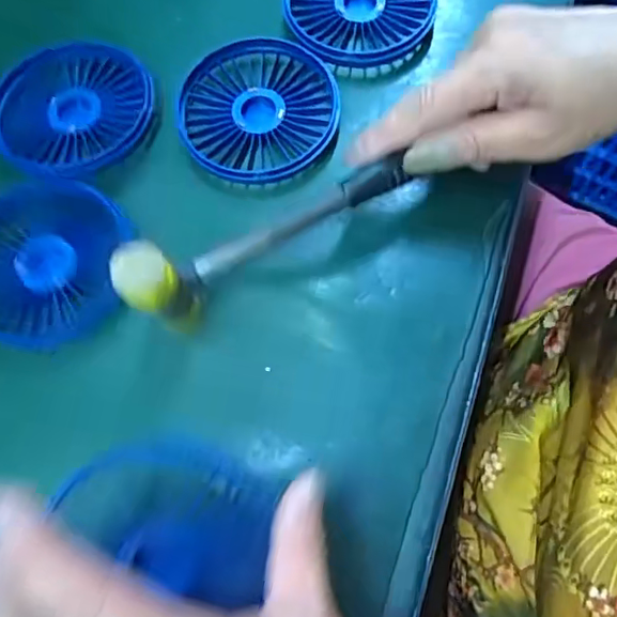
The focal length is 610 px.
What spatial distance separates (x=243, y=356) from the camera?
1.005 feet

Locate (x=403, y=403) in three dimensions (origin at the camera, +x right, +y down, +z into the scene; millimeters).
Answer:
(47, 47, 295)

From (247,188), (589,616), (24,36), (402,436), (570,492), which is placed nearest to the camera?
(589,616)

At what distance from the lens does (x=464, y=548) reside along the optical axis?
32.2cm

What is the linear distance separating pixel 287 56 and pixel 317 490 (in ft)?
0.810

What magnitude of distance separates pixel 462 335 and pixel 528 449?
0.070m

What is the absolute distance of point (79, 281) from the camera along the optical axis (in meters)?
0.314

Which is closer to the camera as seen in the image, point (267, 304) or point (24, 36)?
point (267, 304)

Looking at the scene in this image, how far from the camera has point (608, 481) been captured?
210 millimetres

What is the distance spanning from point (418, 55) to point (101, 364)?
248 millimetres

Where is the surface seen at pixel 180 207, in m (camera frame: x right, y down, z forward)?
(-0.067, -0.053, 0.326)

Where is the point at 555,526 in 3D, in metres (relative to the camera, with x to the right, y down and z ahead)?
(0.096, 0.085, 0.228)

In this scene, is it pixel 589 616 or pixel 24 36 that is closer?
pixel 589 616

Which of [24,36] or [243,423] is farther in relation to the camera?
[24,36]

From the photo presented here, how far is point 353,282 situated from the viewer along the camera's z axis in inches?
12.43

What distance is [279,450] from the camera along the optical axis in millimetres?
288

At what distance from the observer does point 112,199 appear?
1.065ft

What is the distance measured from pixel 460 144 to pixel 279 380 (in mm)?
140

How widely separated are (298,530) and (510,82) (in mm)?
197

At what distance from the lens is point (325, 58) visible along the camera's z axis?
13.68 inches

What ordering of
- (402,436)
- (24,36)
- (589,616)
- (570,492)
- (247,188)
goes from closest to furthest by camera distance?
(589,616) < (570,492) < (402,436) < (247,188) < (24,36)

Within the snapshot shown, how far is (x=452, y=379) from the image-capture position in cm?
29.6

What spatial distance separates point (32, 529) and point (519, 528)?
0.222m
